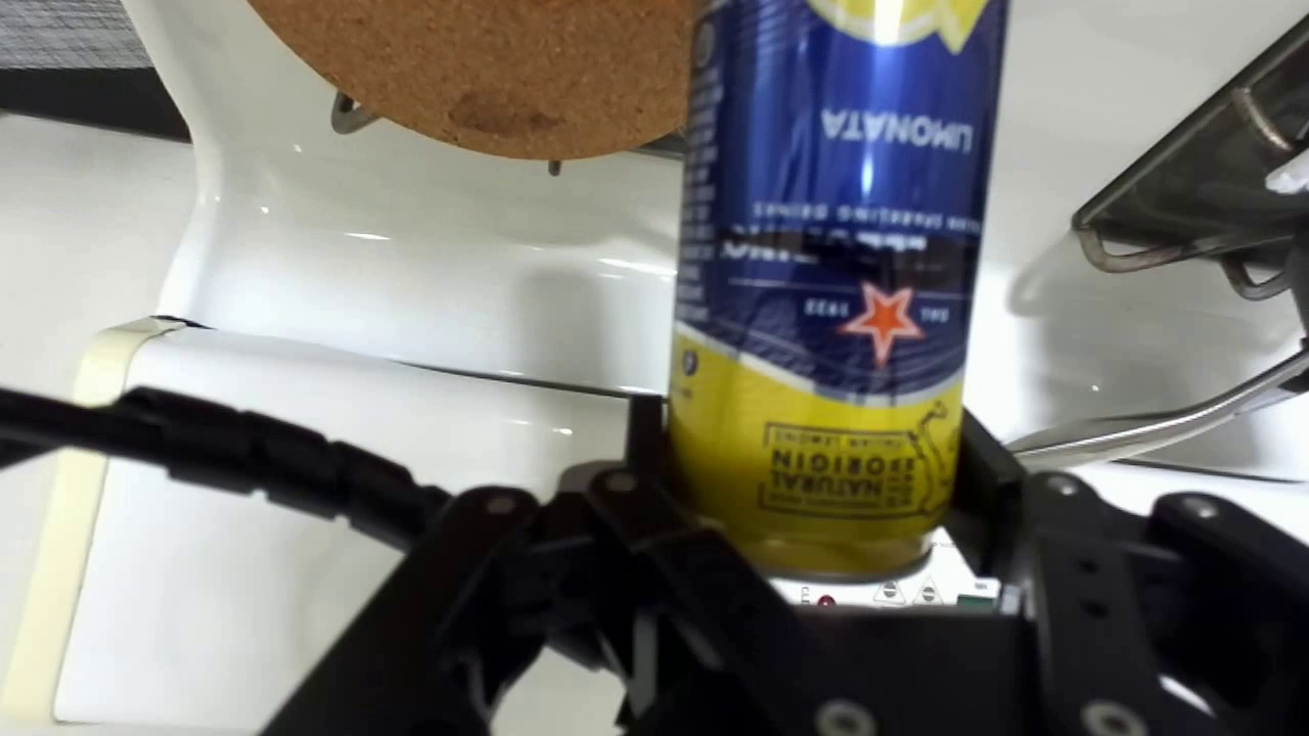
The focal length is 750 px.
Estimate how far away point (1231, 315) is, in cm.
49.0
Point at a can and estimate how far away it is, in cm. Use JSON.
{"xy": [843, 85], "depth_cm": 11.9}
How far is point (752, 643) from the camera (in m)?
0.081
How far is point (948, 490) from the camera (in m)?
0.134
